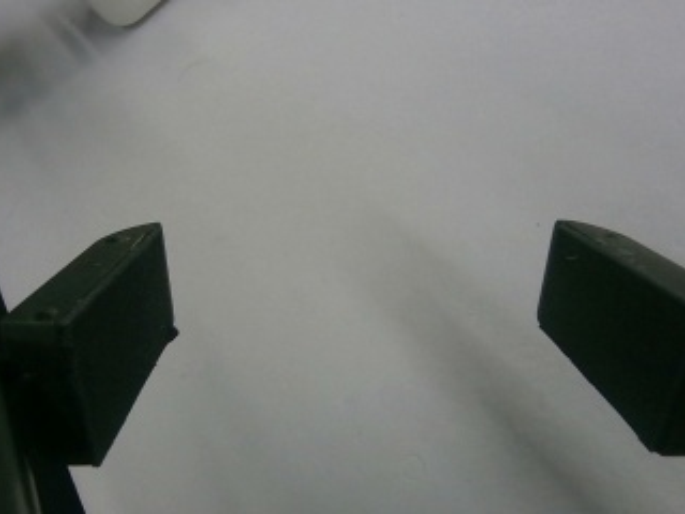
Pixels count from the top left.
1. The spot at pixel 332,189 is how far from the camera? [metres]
0.198 m.
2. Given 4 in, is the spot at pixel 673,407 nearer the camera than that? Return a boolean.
True
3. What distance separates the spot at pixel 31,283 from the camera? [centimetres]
23.1 cm.
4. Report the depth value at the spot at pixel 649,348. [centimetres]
7.5 cm.
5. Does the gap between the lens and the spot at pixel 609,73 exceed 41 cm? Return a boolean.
False
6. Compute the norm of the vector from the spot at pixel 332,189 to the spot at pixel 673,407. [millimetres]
147 mm.
